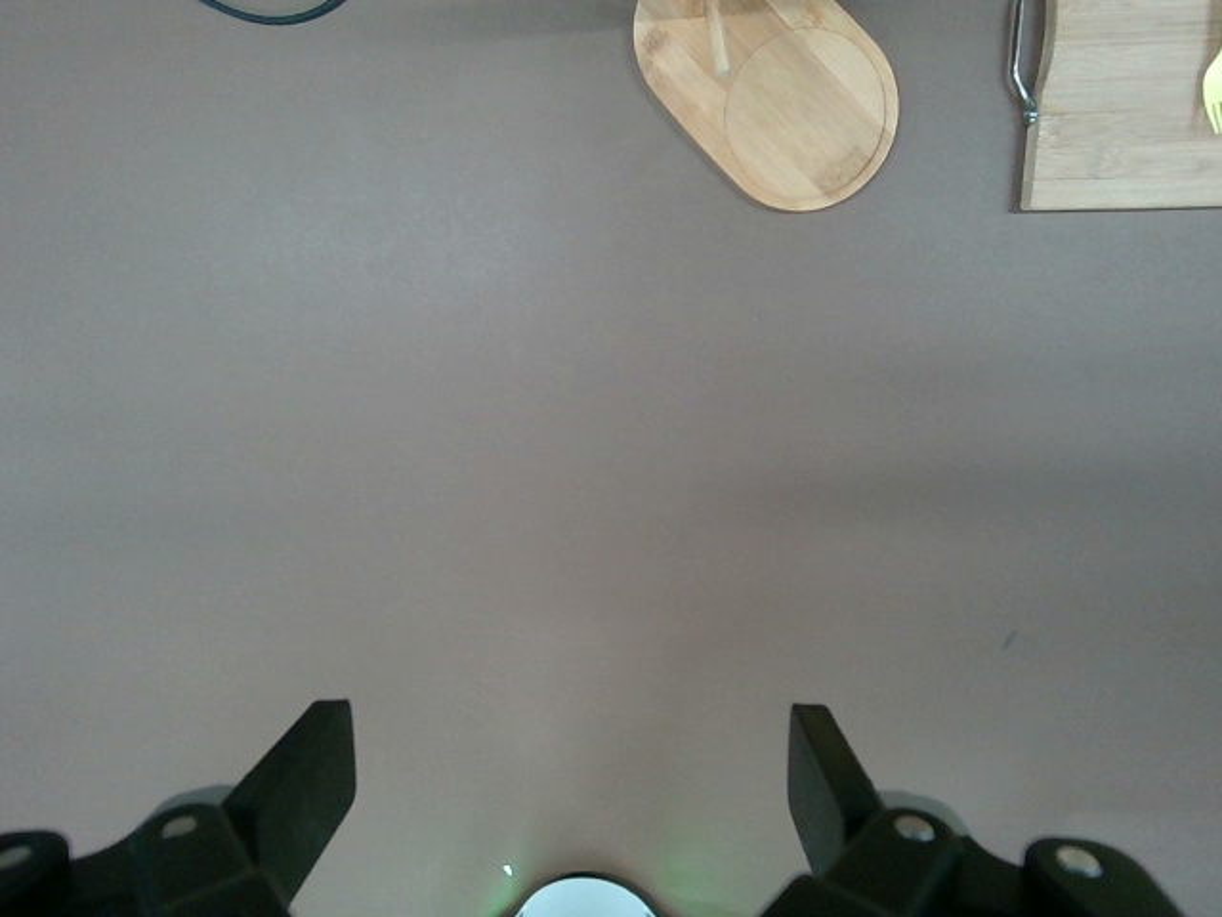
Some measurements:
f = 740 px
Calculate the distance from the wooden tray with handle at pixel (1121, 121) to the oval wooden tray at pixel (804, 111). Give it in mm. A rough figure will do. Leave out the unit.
228
